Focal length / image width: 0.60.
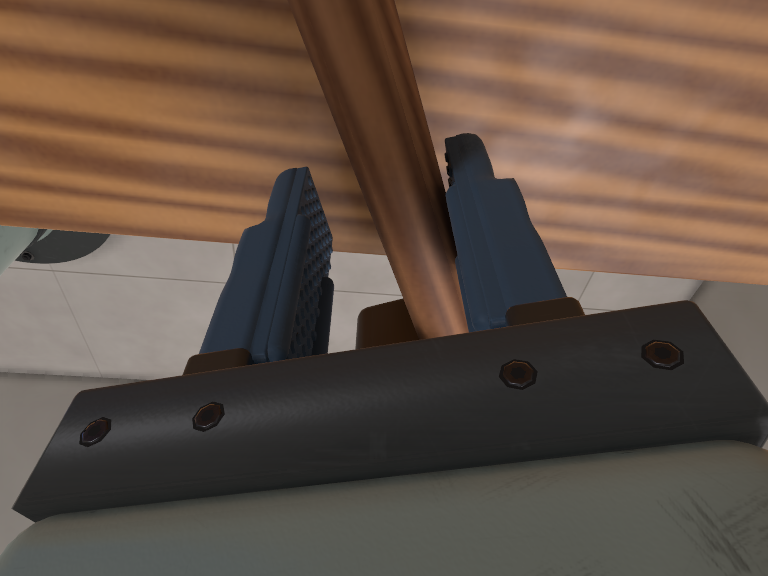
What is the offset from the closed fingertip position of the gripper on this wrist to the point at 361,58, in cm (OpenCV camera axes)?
(-0.5, -1.7, -5.2)

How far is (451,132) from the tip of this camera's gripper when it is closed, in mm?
52

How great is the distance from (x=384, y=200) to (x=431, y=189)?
0.012 metres

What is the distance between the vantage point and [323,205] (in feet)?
0.673

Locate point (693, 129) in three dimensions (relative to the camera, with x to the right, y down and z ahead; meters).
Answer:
(0.121, -0.062, 0.185)

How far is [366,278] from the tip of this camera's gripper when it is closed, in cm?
105.9

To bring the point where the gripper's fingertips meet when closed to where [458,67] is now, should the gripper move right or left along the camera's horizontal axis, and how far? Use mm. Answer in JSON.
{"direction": "right", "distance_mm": 26}

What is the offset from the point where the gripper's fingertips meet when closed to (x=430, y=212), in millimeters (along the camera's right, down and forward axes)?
(12, 11, -28)

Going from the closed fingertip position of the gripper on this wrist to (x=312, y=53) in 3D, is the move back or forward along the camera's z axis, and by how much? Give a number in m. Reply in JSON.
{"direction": "back", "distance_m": 0.048}

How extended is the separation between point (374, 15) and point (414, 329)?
98 millimetres

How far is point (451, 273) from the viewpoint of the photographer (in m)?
0.135

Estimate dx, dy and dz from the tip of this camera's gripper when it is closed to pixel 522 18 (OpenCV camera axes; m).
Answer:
(0.046, -0.059, 0.008)

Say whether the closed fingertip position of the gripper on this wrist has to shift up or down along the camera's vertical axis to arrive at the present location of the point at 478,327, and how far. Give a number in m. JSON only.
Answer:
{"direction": "down", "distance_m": 0.038}

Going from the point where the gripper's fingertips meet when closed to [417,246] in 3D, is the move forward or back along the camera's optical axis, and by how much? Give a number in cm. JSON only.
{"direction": "back", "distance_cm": 2.3}

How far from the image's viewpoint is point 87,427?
70 mm

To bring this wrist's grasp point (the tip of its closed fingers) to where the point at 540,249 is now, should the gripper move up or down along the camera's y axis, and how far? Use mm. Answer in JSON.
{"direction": "down", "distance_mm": 23}

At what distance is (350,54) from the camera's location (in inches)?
3.85

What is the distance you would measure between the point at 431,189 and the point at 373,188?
1.5cm

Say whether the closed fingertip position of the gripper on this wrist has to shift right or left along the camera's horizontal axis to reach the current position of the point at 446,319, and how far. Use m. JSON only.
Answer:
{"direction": "right", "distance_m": 0.019}

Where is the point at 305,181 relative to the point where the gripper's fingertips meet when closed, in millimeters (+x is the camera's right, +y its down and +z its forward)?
(-23, 0, -13)
